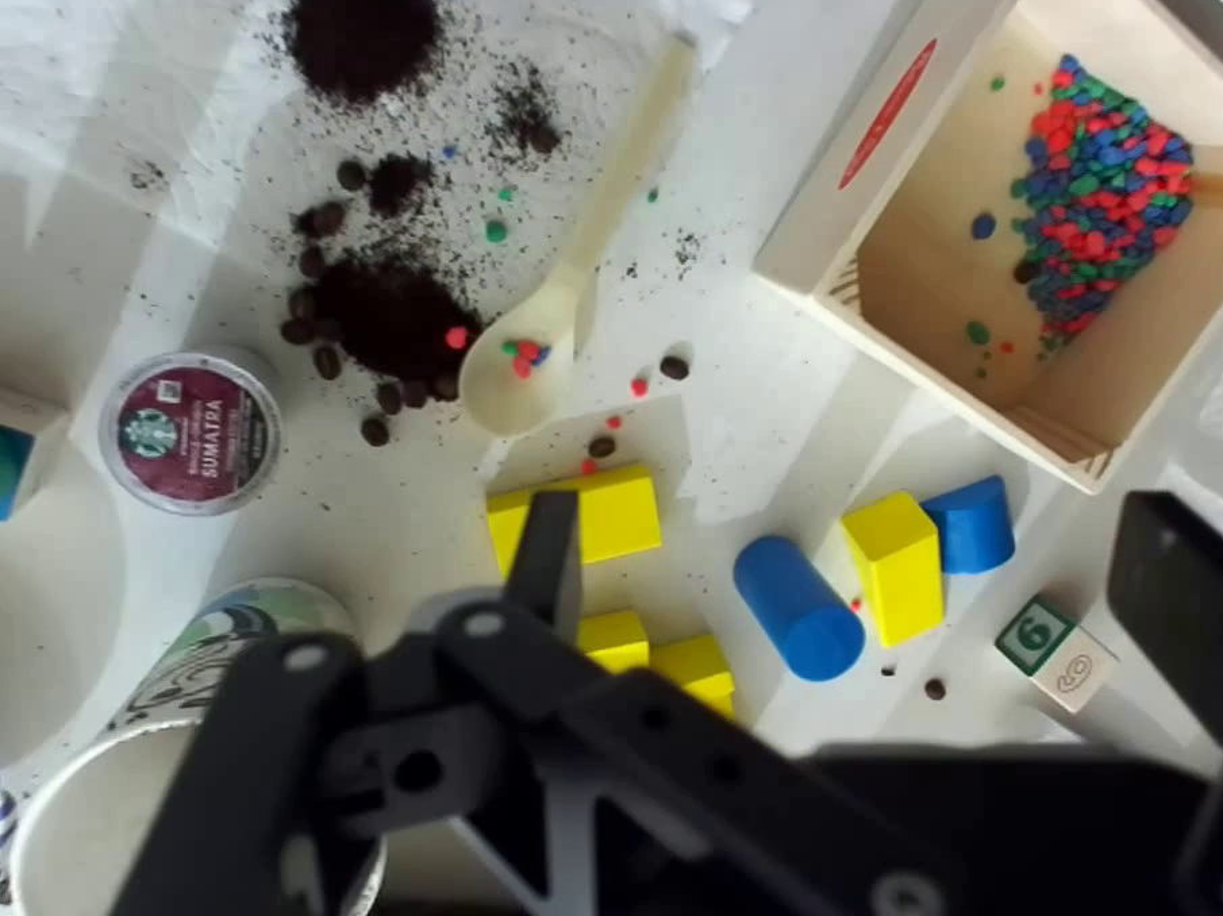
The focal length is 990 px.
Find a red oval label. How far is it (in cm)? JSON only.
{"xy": [888, 112], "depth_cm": 31.8}
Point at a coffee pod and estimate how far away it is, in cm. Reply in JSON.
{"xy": [189, 433], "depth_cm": 28.5}
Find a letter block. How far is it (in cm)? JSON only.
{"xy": [31, 416], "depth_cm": 30.2}
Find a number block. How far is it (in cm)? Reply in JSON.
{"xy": [1056, 655], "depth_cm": 39.8}
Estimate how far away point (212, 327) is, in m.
0.322
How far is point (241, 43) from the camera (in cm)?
30.1
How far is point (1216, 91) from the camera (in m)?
0.316
